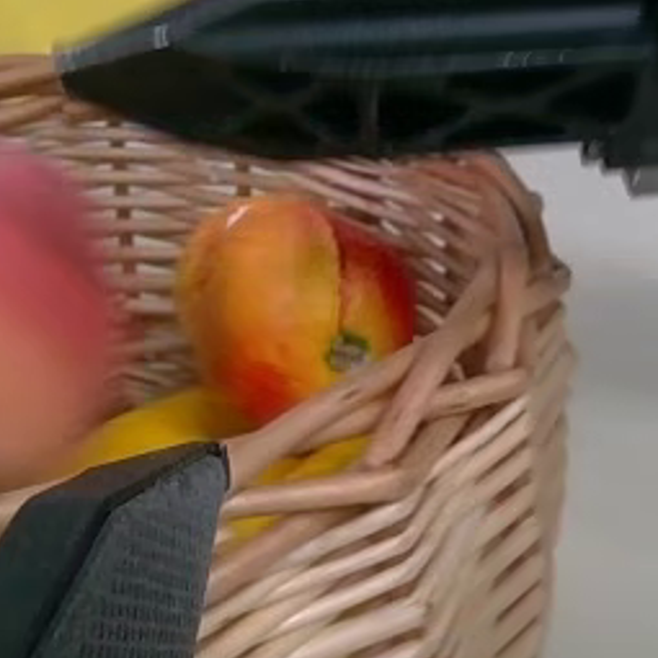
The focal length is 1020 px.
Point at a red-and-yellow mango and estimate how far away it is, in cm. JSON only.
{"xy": [292, 300], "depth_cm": 21.8}
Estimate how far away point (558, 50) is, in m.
0.13
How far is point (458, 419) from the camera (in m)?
0.15
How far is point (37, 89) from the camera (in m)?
0.25
